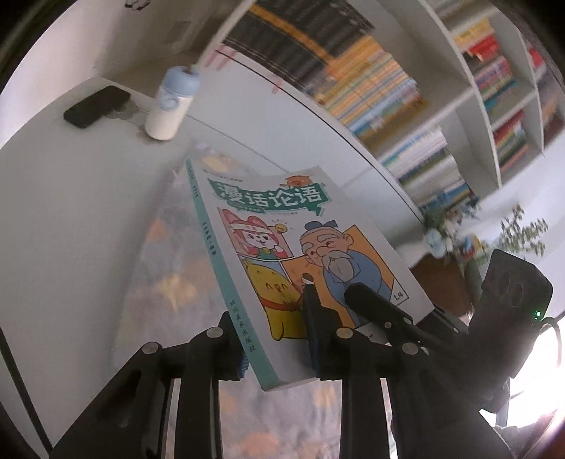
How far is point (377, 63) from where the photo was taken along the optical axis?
346 millimetres

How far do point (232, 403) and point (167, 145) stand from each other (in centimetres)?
42.2

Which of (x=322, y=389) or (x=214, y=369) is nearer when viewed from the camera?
(x=214, y=369)

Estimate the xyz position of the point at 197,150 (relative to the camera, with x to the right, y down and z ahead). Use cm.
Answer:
(-16.2, -16.8, 38.6)

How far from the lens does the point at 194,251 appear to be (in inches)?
10.90

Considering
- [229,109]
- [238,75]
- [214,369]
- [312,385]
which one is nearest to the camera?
[214,369]

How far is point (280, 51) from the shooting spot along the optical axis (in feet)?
1.057

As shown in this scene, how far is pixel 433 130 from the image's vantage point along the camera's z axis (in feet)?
1.511

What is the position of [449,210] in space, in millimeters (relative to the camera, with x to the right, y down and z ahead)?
(684, -97, 676)

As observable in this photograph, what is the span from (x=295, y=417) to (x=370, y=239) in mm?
268

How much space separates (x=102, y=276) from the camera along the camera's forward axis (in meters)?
0.184

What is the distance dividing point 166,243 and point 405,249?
788 millimetres

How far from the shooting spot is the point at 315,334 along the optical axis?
0.081 metres

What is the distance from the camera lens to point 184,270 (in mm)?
255

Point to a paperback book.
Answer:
(283, 247)

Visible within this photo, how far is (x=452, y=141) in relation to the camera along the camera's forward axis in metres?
0.603

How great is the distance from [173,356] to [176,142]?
15.78 inches

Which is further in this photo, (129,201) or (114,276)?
(129,201)
